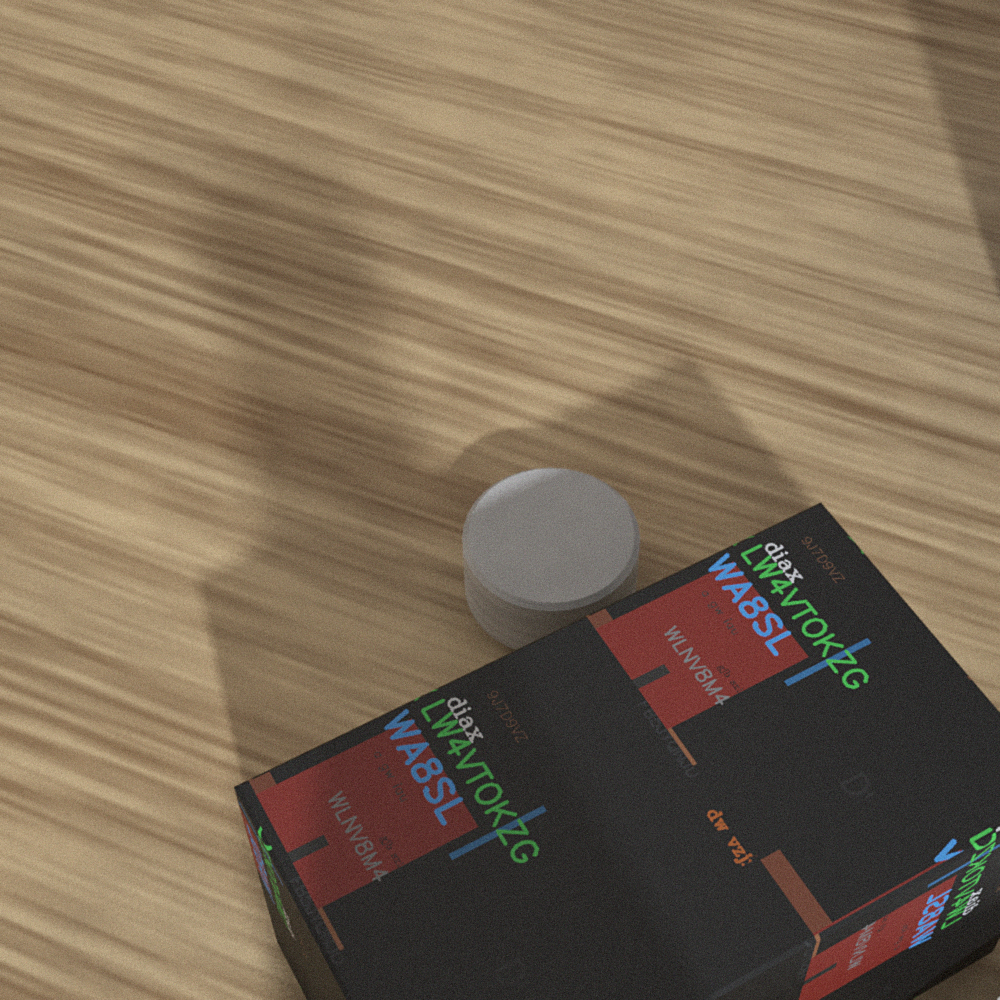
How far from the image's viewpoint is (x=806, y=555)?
1.096 ft

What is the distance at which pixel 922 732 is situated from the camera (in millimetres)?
311

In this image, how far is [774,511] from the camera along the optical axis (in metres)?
0.424

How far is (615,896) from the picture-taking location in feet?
0.960

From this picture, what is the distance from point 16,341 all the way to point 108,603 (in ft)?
0.294

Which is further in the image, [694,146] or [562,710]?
[694,146]

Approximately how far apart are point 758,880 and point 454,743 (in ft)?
0.187

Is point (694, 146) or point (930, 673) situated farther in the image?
point (694, 146)

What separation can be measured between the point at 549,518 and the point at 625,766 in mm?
100

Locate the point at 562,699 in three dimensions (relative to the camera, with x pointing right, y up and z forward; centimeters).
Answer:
(1.1, -3.5, 31.6)

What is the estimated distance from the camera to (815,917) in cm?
29.0

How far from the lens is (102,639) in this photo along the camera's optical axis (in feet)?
1.329

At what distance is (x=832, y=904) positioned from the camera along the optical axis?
291mm

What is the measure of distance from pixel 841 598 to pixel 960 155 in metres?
0.217

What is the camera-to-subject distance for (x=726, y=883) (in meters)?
0.294

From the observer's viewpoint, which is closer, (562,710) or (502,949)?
(502,949)

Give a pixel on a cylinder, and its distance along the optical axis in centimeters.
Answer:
[547,553], 39.2 centimeters

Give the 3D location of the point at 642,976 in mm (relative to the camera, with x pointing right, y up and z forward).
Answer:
(23, -76, 284)
